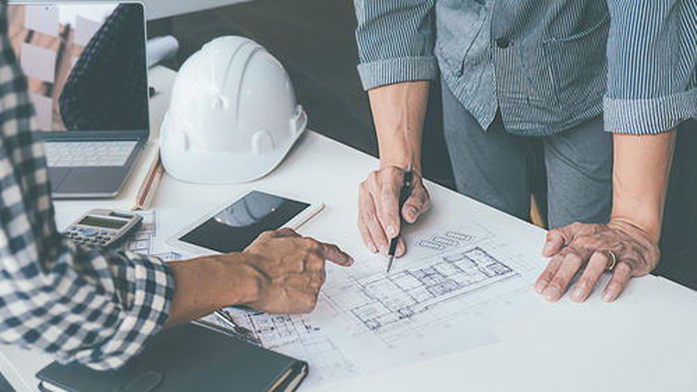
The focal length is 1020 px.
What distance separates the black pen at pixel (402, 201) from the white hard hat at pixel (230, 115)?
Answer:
Approximately 0.31 metres.
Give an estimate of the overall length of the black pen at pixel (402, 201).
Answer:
0.16 metres or so.
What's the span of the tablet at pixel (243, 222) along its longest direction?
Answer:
Looks like 0.23 metres.
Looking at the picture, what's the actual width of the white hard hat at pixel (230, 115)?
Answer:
Approximately 0.21 metres.
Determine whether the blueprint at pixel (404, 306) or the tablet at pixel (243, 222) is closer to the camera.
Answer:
Closer: the blueprint
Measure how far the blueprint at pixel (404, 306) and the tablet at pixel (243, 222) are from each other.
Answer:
Around 0.31 metres.
